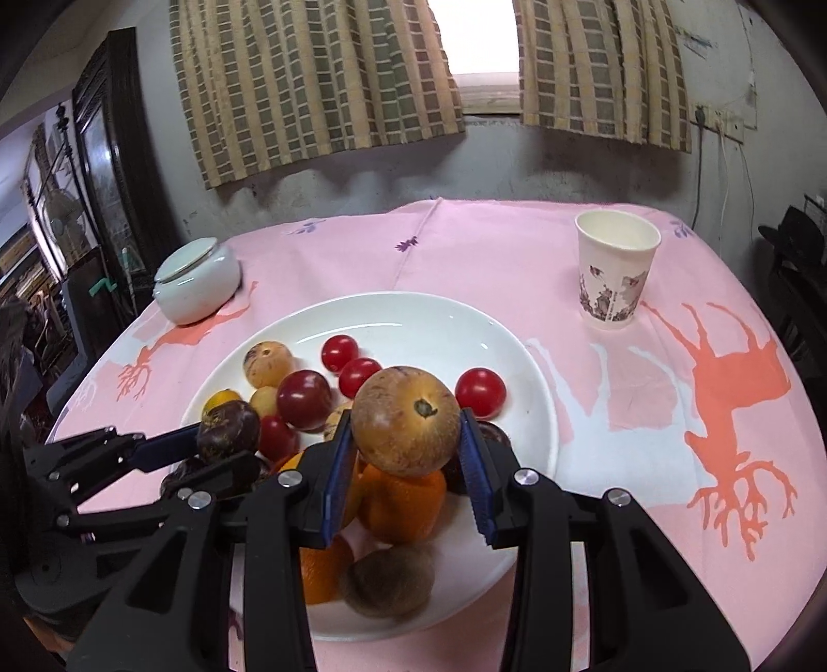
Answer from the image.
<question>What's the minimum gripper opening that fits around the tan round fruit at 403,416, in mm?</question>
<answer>Close to 38 mm.</answer>
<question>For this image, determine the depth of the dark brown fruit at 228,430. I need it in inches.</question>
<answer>Depth: 5.5 in.</answer>
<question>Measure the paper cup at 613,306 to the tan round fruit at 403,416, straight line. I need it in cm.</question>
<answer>That's roughly 20.4 cm.</answer>
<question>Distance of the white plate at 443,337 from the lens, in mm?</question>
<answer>239 mm.</answer>
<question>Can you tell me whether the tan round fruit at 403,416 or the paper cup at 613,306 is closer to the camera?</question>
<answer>The tan round fruit, it seems.</answer>
